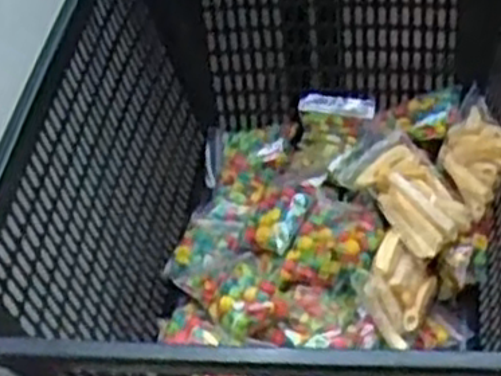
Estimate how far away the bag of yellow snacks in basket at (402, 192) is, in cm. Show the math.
Endpoints: (358, 145), (456, 240)
Real size ≈ 14.1 cm
Size in the image = √((456 - 358)² + (240 - 145)²) = 136 px
Focal length ≈ 910 px
Distance from the camera = focal length · real size / size in the image = 910 · 14.1 / 136 = 94.3 cm
